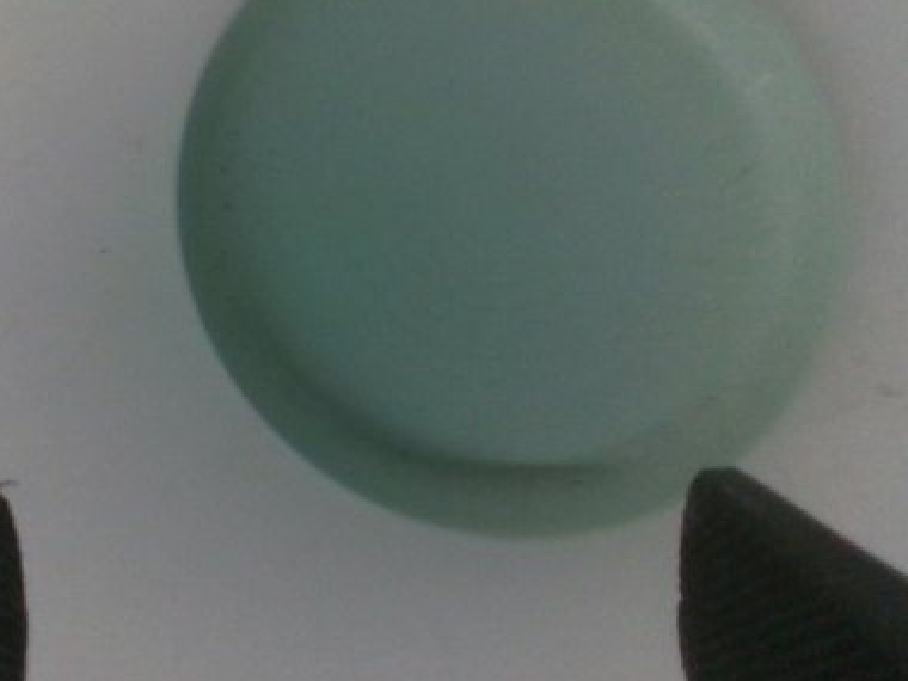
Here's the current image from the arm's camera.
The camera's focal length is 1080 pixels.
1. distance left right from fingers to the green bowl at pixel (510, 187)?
55 millimeters to the right
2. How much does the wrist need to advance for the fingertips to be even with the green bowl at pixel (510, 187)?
216 millimeters
